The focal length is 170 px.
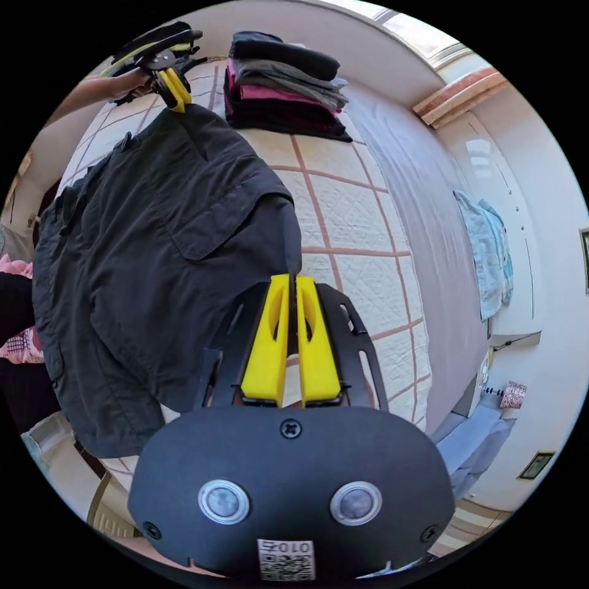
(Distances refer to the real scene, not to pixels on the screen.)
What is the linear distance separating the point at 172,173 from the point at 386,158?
0.702 metres

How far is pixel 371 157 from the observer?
1.404 ft

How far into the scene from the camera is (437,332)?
0.498 meters

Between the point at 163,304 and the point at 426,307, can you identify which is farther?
the point at 426,307

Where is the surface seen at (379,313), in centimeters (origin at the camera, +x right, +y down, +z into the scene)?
(21.3, 3.3, 39.4)

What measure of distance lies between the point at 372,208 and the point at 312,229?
0.707 ft

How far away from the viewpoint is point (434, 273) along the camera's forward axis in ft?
1.652

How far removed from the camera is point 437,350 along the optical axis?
49.7 centimetres

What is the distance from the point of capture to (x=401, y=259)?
1.424 ft

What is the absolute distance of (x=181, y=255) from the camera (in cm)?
24.4

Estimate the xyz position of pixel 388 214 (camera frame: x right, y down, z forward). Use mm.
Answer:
(280, -256, 427)

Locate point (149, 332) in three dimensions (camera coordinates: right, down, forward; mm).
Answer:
(-235, 52, 216)

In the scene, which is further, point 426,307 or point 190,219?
point 426,307

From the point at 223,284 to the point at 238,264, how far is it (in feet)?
0.139

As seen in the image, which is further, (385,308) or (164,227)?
(385,308)

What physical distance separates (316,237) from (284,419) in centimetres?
34.5

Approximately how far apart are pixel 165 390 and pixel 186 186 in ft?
1.200

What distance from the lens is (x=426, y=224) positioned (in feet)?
1.673

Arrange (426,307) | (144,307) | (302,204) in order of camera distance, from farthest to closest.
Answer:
(426,307) → (302,204) → (144,307)

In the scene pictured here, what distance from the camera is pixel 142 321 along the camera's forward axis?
8.27 inches

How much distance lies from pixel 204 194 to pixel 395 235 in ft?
1.626

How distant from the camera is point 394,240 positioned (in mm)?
427

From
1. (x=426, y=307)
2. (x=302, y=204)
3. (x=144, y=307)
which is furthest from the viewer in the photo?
(x=426, y=307)
